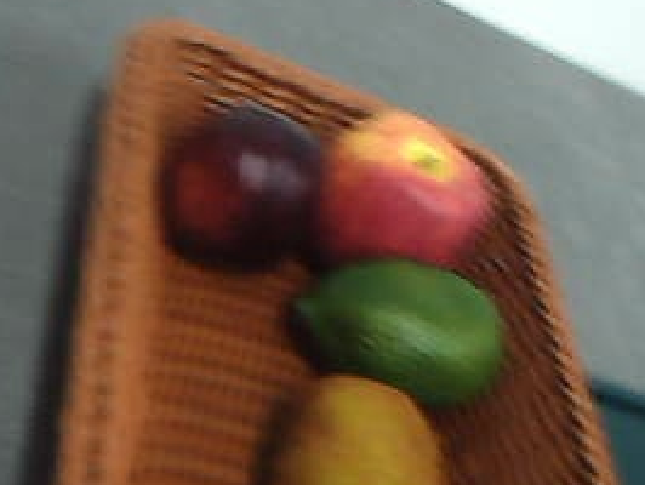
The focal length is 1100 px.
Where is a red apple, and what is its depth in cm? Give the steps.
Pixel: (398, 187)
Endpoints: (320, 182), (494, 194)
Apparent span = sqrt((494 - 320)^2 + (194 - 182)^2) = 174 px
Real span ≈ 7.1 cm
Distance = focal length * real span / apparent span = 1100 * 7.1 / 174 = 44.9 cm
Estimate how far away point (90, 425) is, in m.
0.298
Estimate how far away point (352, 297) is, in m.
0.404
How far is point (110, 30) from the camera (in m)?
0.544
